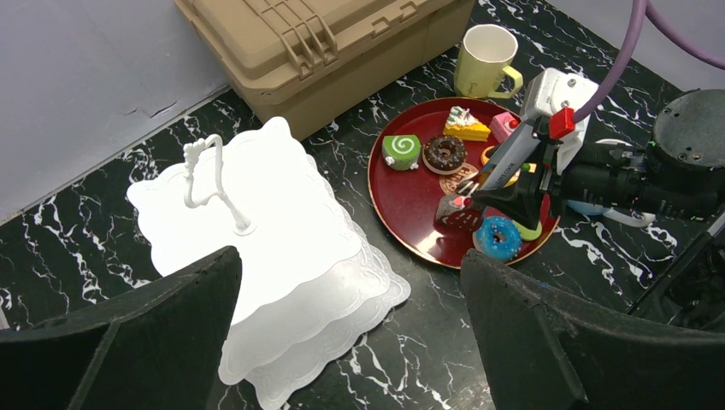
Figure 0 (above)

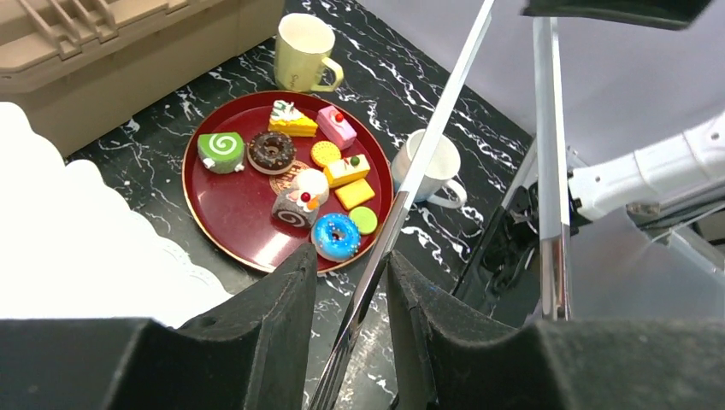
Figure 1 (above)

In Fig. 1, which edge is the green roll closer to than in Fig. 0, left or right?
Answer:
left
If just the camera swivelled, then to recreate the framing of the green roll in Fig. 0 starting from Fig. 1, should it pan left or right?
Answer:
left
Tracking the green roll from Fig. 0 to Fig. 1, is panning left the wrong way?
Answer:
no
